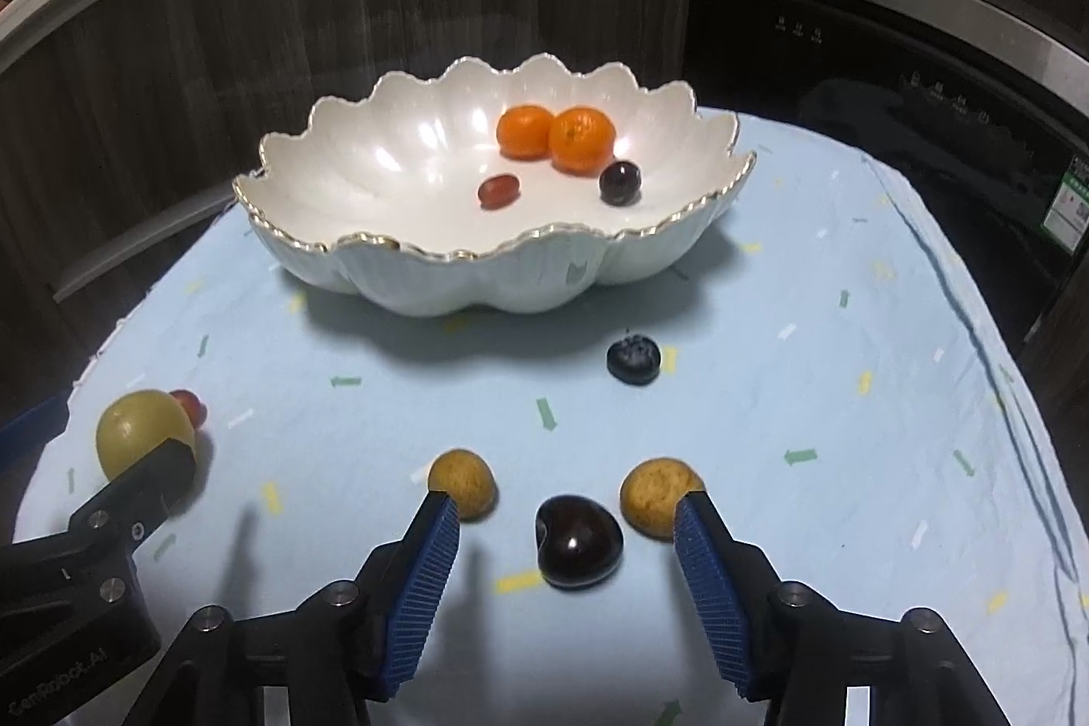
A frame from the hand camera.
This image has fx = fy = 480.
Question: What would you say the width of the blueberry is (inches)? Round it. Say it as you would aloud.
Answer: one inch

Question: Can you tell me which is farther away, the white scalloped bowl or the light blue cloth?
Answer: the light blue cloth

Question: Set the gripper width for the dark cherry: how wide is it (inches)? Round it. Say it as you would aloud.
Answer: one inch

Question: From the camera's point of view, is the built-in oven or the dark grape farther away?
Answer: the built-in oven

